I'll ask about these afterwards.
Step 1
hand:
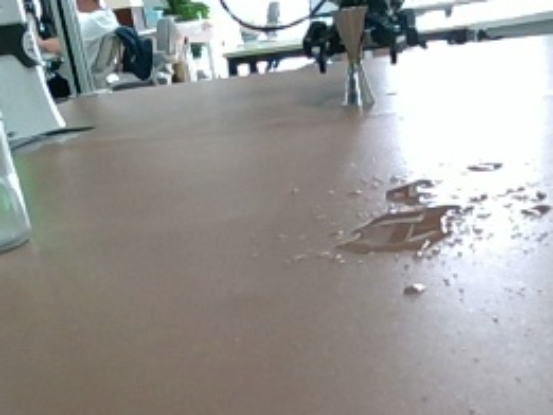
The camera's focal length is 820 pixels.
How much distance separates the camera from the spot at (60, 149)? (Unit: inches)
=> 40.4
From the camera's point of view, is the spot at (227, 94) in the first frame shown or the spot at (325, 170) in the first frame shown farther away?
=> spot at (227, 94) in the first frame shown
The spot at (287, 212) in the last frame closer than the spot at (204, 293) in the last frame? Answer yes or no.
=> No
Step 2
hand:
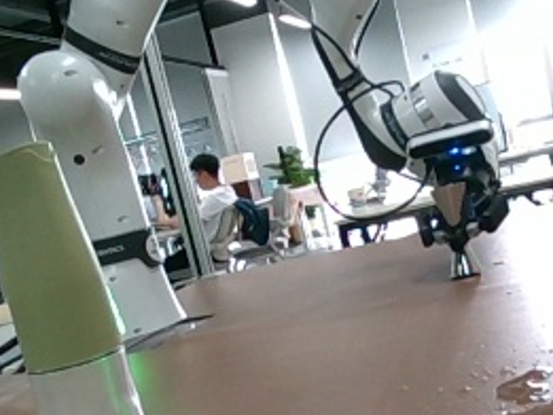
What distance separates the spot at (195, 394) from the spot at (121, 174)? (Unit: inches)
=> 17.8
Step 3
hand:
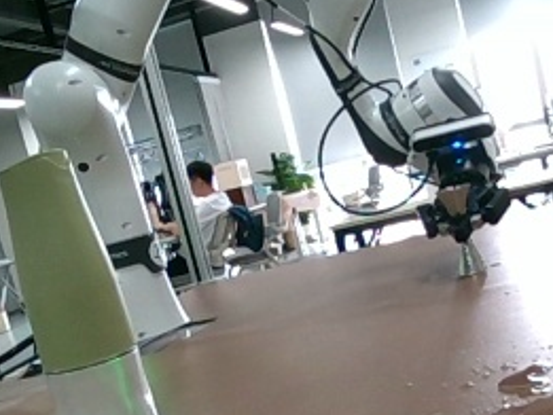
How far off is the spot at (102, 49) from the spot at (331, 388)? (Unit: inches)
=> 26.1
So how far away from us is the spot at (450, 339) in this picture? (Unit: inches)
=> 29.3
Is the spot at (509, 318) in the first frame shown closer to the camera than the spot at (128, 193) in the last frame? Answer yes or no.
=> Yes
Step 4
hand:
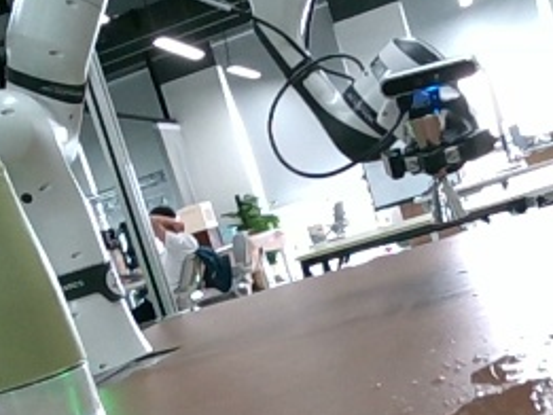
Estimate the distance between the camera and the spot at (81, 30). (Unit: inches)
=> 44.4
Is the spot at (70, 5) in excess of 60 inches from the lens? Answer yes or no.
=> No
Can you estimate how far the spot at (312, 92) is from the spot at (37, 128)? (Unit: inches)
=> 13.4
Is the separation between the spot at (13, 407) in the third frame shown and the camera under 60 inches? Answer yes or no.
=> Yes
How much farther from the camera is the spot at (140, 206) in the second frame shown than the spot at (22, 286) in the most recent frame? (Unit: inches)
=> 23.1
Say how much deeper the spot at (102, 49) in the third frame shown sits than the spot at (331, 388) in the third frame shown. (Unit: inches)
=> 19.0
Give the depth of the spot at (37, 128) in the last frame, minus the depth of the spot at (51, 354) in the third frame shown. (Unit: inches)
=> 18.1
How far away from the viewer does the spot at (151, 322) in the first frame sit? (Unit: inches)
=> 15.6
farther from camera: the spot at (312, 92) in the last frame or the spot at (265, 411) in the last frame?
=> spot at (312, 92) in the last frame
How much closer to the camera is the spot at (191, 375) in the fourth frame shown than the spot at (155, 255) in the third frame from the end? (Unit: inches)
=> 9.8
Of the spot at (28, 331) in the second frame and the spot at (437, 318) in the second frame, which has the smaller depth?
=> spot at (28, 331) in the second frame
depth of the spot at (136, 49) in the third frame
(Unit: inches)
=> 46.5
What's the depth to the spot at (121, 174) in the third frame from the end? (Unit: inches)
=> 44.2
